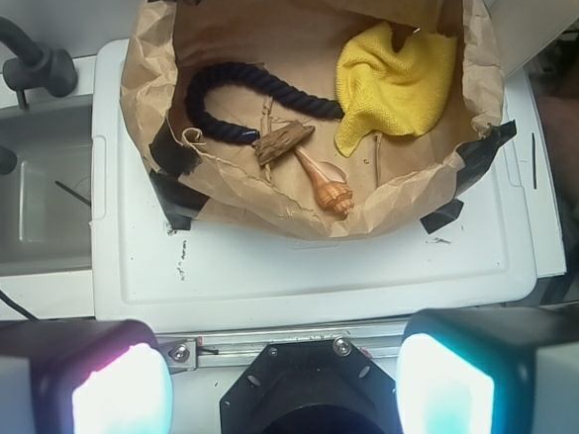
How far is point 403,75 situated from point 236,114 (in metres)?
0.158

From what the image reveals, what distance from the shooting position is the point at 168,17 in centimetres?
20.9

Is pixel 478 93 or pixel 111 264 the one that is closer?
pixel 478 93

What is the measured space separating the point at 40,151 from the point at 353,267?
0.373 m

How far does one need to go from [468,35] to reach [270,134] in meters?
0.166

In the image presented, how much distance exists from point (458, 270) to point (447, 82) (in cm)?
16.5

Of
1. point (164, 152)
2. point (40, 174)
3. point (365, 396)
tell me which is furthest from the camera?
point (40, 174)

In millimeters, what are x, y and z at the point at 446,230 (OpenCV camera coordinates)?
(146, 13, 306)

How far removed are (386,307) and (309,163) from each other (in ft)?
0.483

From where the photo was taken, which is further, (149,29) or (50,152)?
(50,152)

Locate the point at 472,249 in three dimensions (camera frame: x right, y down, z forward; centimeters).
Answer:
(16.9, 3.0, 30.3)

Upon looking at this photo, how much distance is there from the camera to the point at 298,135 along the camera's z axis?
0.984 feet

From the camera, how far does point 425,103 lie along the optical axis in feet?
0.977

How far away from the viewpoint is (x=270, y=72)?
1.033 feet

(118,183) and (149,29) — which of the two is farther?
(118,183)

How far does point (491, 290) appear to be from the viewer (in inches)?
11.74

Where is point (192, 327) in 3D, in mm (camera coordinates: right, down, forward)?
(-87, 100, 287)

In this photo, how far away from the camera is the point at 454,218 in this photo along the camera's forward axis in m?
0.306

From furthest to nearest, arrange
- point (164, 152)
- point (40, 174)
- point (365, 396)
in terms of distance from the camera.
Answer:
point (40, 174), point (365, 396), point (164, 152)

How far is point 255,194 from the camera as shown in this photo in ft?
0.573

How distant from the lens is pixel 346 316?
0.291 m

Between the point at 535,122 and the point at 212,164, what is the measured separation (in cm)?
33.1

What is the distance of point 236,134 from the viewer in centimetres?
30.2
